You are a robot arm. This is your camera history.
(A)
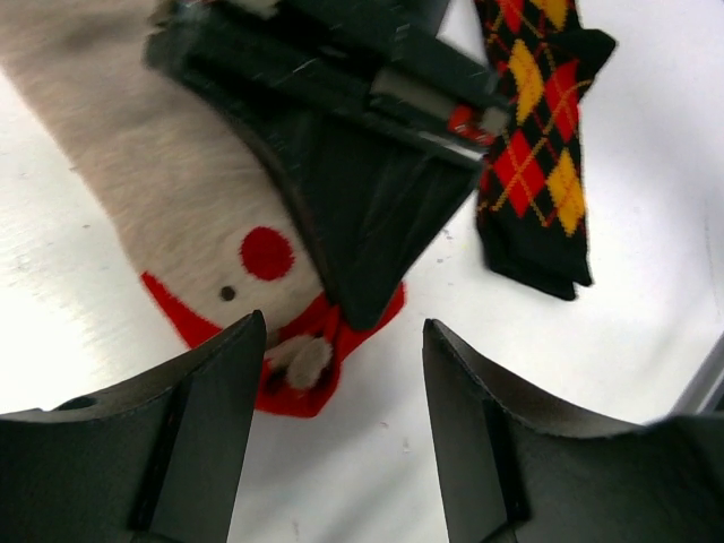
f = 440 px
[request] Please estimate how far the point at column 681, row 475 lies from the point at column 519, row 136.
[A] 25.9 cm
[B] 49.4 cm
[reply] [A] 25.9 cm
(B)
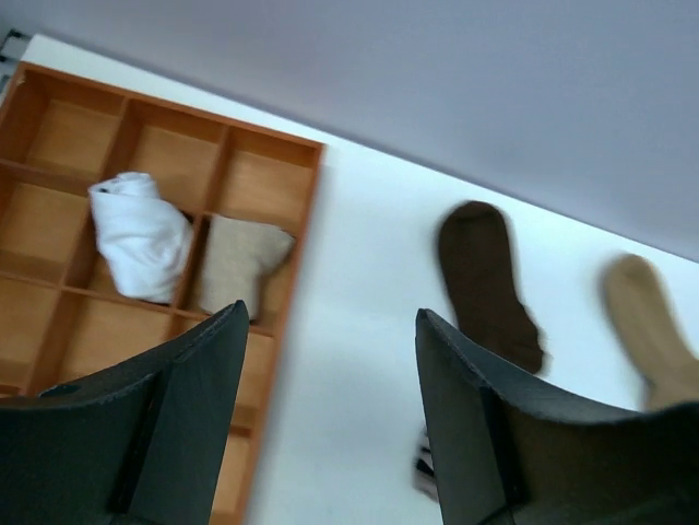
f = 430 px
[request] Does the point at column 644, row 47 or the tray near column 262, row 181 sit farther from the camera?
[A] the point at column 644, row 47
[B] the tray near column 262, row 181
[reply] [B] the tray near column 262, row 181
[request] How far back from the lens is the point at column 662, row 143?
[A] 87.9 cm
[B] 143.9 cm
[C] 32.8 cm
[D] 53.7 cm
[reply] [C] 32.8 cm
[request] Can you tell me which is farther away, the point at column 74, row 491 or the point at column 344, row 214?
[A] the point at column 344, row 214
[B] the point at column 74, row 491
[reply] [A] the point at column 344, row 214
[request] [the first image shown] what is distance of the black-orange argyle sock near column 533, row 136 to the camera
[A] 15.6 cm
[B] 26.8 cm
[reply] [B] 26.8 cm
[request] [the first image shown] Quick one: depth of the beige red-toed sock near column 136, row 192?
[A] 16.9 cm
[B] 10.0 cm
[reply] [A] 16.9 cm
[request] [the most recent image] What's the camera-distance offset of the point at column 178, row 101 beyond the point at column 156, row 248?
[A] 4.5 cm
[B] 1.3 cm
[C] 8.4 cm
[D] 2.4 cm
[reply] [C] 8.4 cm
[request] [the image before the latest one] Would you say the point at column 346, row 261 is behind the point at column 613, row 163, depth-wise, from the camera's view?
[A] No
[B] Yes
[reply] [A] No
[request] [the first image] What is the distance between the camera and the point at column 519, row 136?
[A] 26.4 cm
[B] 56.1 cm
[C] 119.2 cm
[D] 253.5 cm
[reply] [A] 26.4 cm
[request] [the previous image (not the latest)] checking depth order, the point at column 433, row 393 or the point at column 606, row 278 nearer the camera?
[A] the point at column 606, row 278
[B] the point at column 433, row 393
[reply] [B] the point at column 433, row 393
